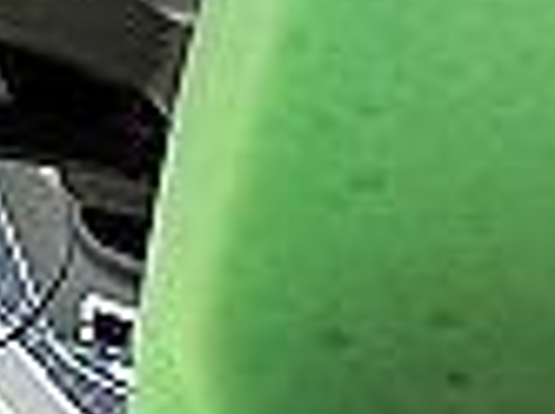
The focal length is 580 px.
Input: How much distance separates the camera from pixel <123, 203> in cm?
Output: 37.5
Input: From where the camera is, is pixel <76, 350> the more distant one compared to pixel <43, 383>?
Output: no
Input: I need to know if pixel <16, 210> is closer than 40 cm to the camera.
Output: no
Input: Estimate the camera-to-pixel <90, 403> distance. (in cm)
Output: 108.5
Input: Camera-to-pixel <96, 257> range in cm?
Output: 48.2
